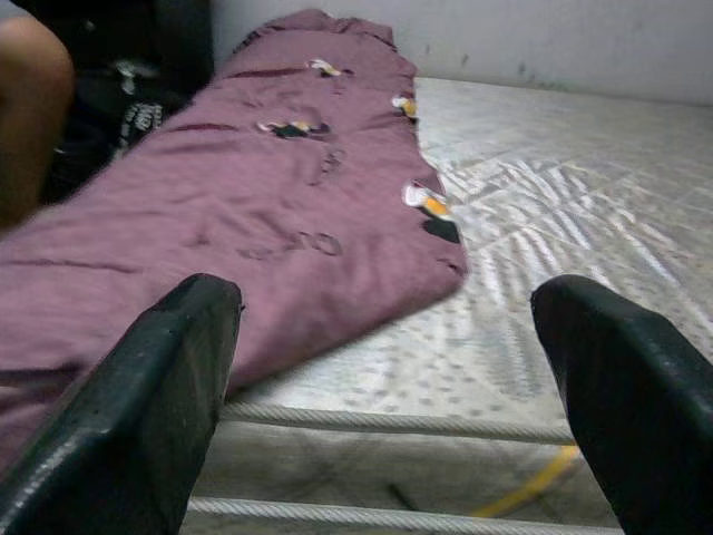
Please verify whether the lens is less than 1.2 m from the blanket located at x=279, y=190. Yes.
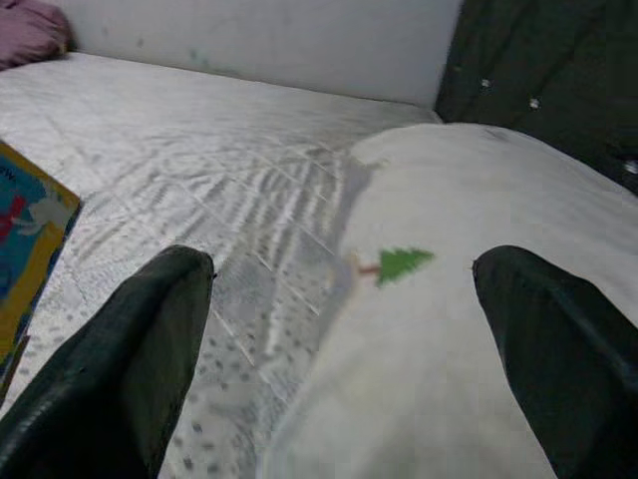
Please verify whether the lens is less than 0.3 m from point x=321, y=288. No.
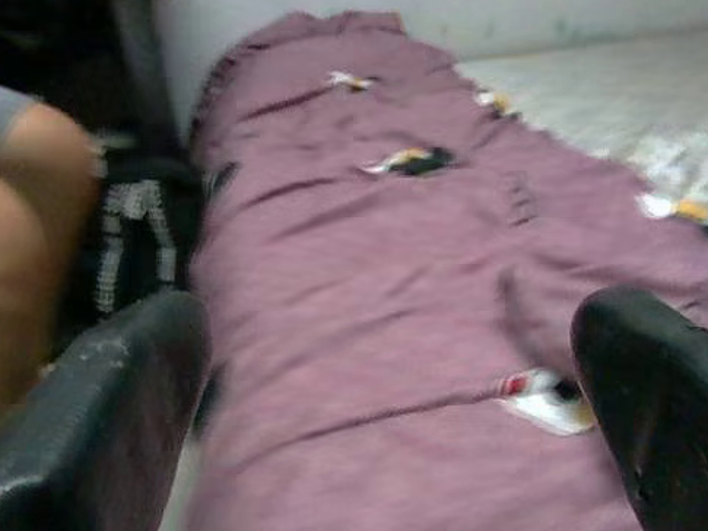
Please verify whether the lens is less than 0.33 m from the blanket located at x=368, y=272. No.
